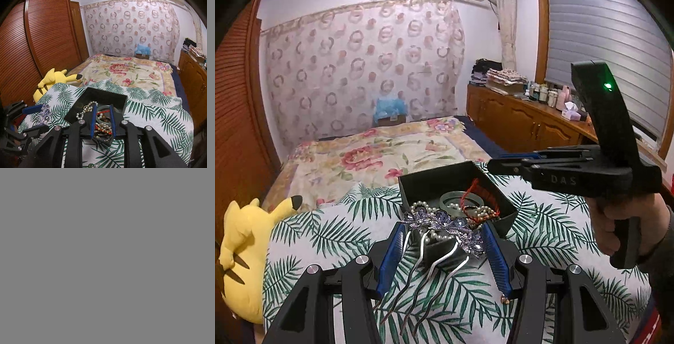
> Estimate the depth separation of the floral bedspread at [129, 72] relative to the yellow plush toy at [51, 81]. [meters] No need to be exact.
0.31 m.
> Estimate the depth separation of the spot at [139, 32] relative to the spot at [102, 114]. [meters] No need to be exact.
1.12 m.
> Estimate the depth separation of the spot at [69, 111] relative to the spot at [42, 131]. [meters] No need to be exact.
0.10 m.
